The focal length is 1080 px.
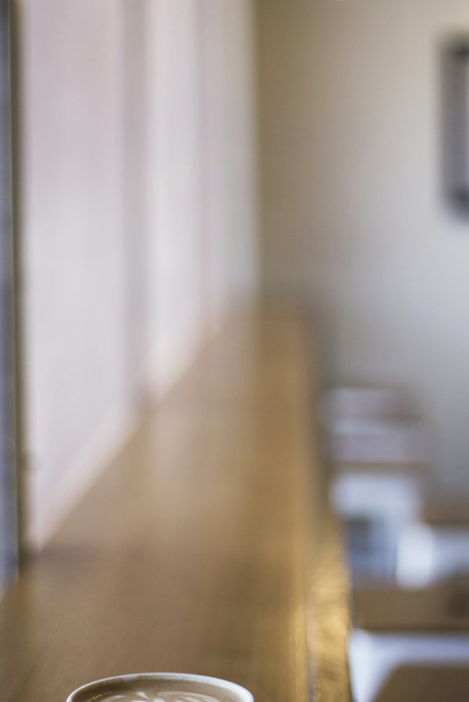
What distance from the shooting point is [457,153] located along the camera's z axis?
4707 millimetres

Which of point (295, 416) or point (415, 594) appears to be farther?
point (295, 416)

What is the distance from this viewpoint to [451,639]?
1.85m

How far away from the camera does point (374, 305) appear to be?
15.7 feet

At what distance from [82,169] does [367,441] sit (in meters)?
2.21

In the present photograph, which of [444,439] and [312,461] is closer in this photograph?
[312,461]

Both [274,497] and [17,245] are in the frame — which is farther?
[274,497]

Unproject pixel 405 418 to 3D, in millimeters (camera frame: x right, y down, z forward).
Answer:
(624, 247, 3938)

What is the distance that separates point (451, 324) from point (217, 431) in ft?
9.21

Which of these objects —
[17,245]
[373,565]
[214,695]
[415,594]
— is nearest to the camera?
[214,695]

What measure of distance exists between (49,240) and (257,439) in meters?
0.79

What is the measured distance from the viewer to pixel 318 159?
477cm

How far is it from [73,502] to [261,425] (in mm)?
765

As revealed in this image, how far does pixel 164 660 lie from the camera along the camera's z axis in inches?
37.3

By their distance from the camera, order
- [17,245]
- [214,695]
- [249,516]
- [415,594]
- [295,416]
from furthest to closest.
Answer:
[295,416]
[415,594]
[249,516]
[17,245]
[214,695]

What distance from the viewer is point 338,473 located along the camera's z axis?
3.38 metres

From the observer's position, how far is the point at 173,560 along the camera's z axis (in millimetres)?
1286

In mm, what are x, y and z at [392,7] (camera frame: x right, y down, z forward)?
(682, -1490, 4682)

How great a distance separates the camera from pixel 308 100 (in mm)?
4754

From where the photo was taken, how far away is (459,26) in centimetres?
469

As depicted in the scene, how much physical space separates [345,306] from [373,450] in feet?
4.26

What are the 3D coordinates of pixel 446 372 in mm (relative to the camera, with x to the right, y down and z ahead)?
(948, 97, 4827)

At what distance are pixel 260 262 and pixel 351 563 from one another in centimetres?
139
